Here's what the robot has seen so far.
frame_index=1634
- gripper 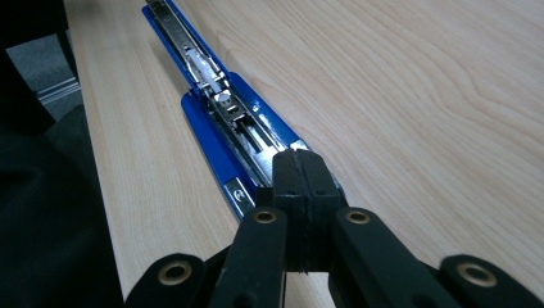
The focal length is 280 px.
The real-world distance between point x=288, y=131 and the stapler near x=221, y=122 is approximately 0.041 m.
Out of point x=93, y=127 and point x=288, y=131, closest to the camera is point x=288, y=131.
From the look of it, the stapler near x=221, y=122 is 0.169 m from the camera.
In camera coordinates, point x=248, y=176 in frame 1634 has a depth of 0.150 m.
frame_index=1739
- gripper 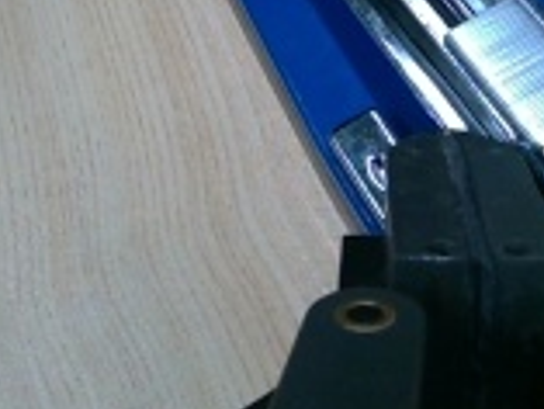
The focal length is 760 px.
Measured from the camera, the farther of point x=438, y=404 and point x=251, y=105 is point x=251, y=105.
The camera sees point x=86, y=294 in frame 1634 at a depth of 0.169 m.
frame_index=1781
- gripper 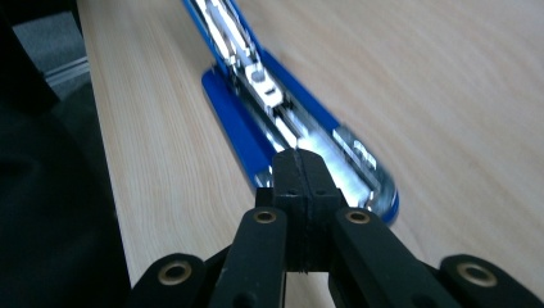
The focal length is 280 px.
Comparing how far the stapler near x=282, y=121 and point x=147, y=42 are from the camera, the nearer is the stapler near x=282, y=121.
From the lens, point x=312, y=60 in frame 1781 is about 0.186 m away.
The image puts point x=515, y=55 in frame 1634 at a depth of 0.200 m.
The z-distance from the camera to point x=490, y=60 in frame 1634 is 0.200 m.
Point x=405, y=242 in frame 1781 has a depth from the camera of 0.125 m.
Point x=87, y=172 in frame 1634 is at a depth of 0.263 m.
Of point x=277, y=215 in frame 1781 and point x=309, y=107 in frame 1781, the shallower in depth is point x=277, y=215 in frame 1781.
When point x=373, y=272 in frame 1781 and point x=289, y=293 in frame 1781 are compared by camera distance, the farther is point x=289, y=293 in frame 1781.
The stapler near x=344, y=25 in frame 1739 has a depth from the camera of 0.131 m.
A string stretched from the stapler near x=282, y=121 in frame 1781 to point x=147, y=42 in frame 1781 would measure 0.145 m.
